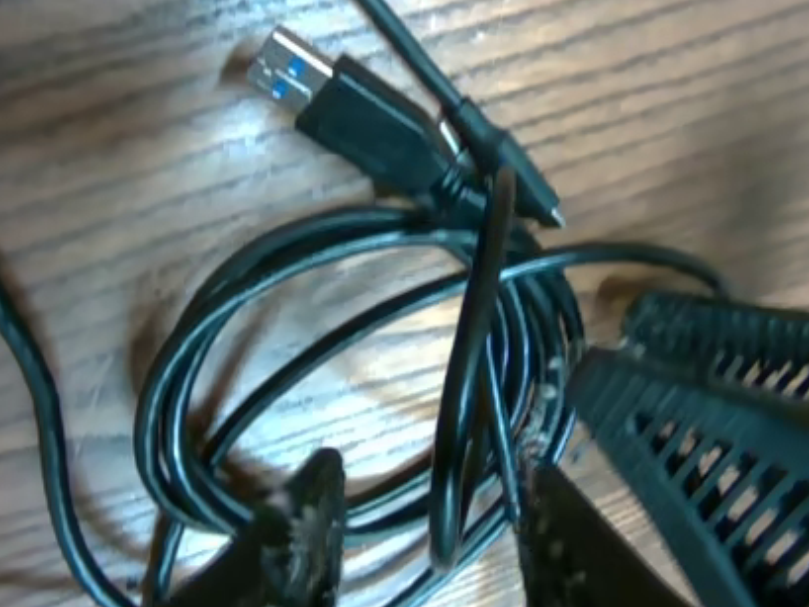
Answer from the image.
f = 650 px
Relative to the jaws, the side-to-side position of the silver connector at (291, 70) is three centimetres left.
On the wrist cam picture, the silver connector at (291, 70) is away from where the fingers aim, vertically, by five centimetres up.
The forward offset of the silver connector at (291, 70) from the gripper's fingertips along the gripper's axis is six centimetres.
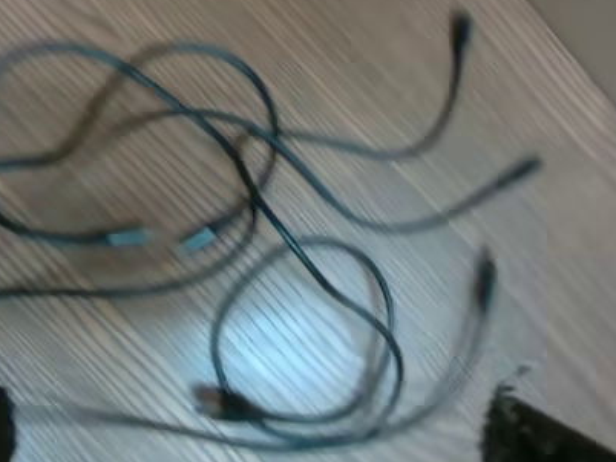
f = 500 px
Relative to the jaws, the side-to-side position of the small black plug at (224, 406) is two centimetres left.
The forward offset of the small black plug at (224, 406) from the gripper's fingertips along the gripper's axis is eighteen centimetres.
